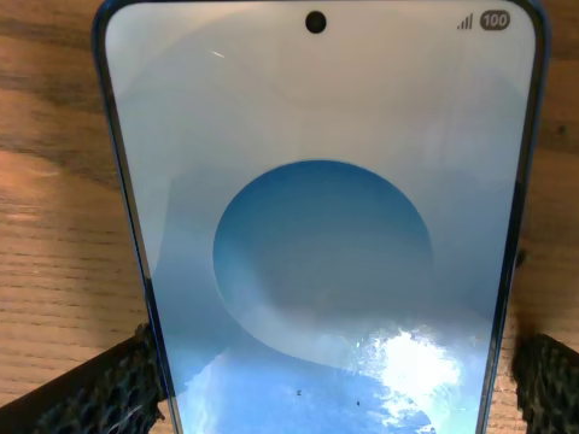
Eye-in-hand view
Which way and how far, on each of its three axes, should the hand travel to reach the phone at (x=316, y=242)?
0.004 m left, then 0.033 m up, then 0.002 m back.
